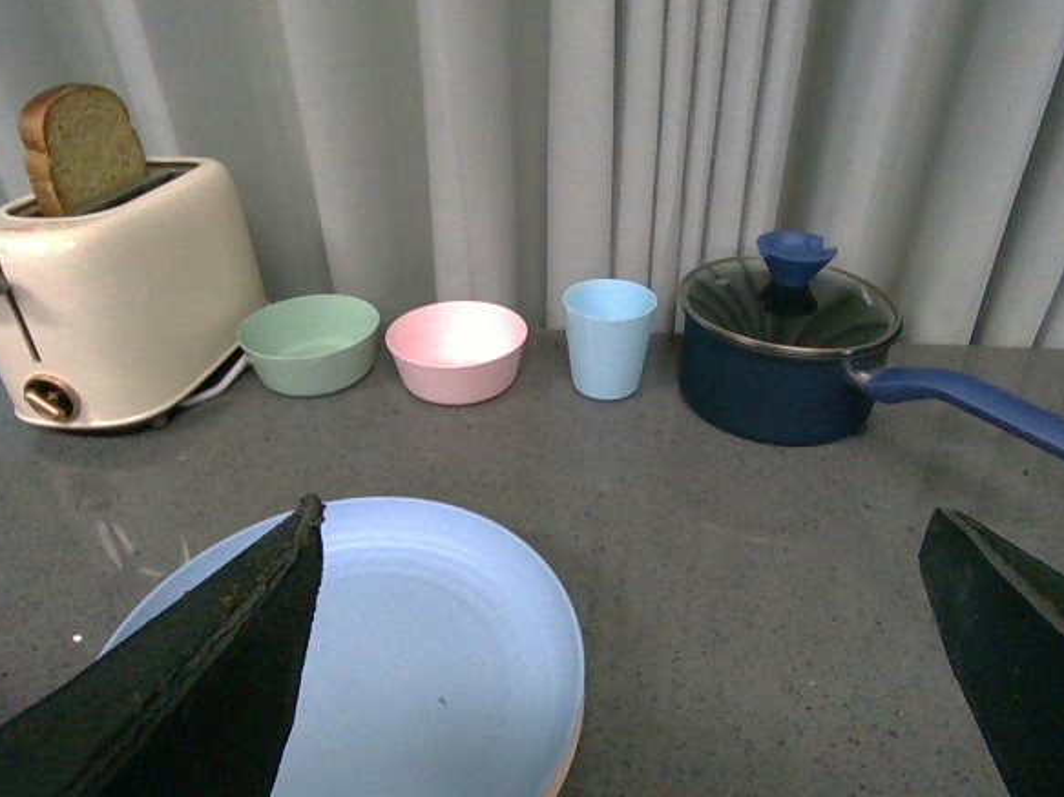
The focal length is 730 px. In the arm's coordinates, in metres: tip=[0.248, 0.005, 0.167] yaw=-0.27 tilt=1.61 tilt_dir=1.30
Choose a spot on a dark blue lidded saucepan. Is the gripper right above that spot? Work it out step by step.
Dark blue lidded saucepan: pixel (791, 351)
Spot straight below the gripper: below the picture
Gap right in the picture ≈ 0.149 m
Gap up in the picture ≈ 0.366 m
Picture right, in the arm's axes = (cos(yaw), sin(yaw)) = (cos(-0.27), sin(-0.27)) = (0.964, -0.267)
Picture up, in the arm's axes = (-sin(yaw), cos(yaw)) = (0.267, 0.964)
Move = gap right × picture right + gap up × picture up = 0.149 × (0.964, -0.267) + 0.366 × (0.267, 0.964) = (0.241, 0.313) m
New position = tip + move = (0.248, 0.005) + (0.241, 0.313) = (0.489, 0.318) m
Distance to move = √(0.241² + 0.313²) = 0.395 m
Lined up (within 0.02 m)? 0.395 ≥ 0.02, so no
